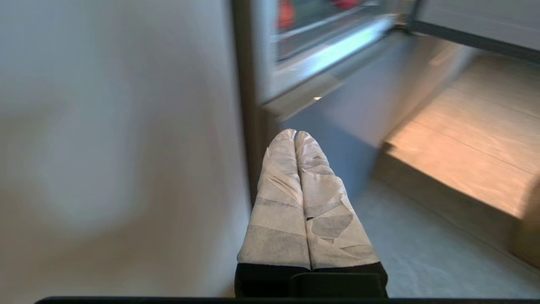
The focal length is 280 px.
* **camera-to-point <371, 225> distance:** 4.1ft.
* **point <406, 262> or point <481, 115> farther away:** Point <481, 115>.
* **point <479, 169> z-depth:** 4.9ft.
* **point <287, 95> depth from viewpoint:** 1.9ft.
* **3D dist point <17, 165> to point <371, 225>:** 4.1ft.
* **point <398, 194> depth value:** 4.5ft.
